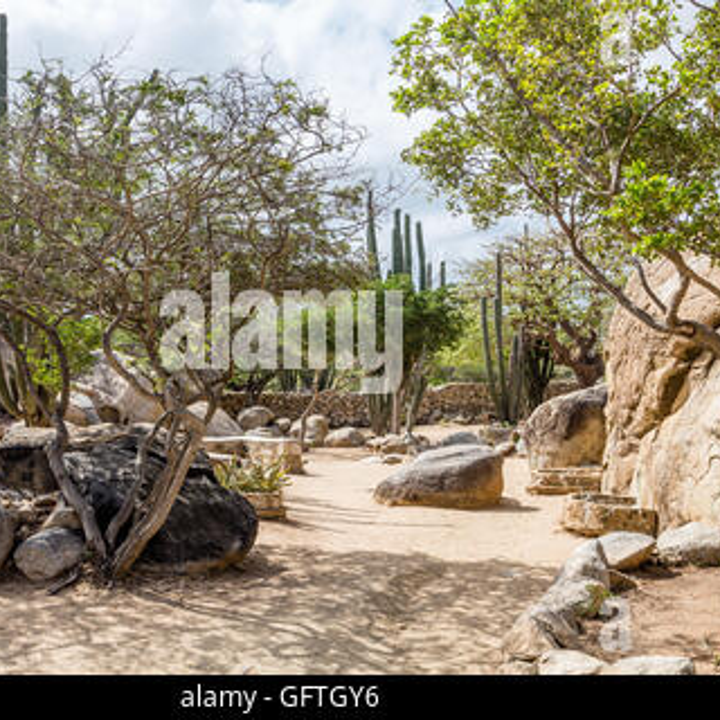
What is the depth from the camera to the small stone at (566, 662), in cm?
419.1
